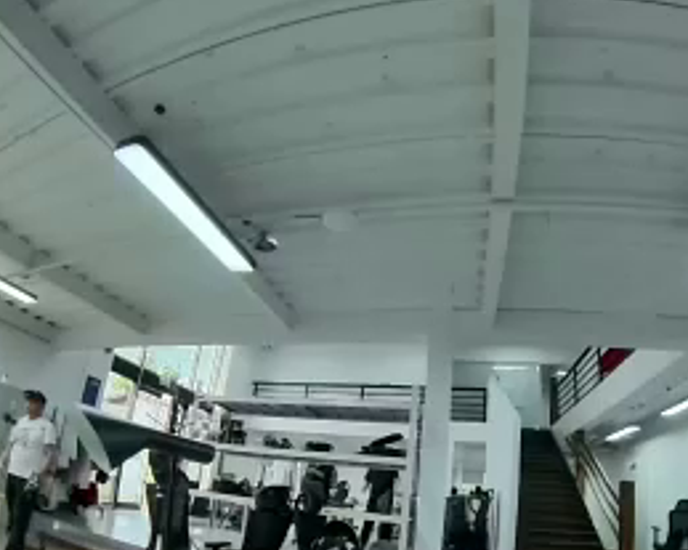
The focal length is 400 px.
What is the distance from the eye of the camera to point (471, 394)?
17.048 ft

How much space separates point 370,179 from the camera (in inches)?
84.70

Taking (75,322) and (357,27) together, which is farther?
(75,322)

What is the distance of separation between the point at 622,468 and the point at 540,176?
16.720ft

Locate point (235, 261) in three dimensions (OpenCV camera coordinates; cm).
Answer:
(-63.7, -9.1, 234.8)

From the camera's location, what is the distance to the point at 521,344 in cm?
299.5

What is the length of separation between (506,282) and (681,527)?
3518 millimetres

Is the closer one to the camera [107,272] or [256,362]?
[107,272]

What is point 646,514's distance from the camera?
3897 mm

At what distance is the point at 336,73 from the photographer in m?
1.648

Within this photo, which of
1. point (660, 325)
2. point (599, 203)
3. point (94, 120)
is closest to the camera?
point (94, 120)

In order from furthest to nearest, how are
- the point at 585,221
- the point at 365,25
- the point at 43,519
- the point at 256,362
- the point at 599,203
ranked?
the point at 256,362 > the point at 43,519 > the point at 585,221 > the point at 599,203 > the point at 365,25

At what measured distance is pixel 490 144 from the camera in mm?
1867

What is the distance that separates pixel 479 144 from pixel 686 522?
4474mm

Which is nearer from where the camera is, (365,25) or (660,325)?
(365,25)

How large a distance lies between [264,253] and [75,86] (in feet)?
5.182

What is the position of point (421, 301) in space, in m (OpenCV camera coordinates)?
(0.627, 0.205, 3.247)

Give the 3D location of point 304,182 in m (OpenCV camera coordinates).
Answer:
(-0.211, -0.506, 2.207)

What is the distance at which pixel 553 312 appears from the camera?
3.044m

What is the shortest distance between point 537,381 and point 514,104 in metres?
4.901

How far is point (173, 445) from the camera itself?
626 mm

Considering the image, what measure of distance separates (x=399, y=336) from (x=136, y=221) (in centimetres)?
217.2

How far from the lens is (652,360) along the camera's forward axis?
358.4 cm
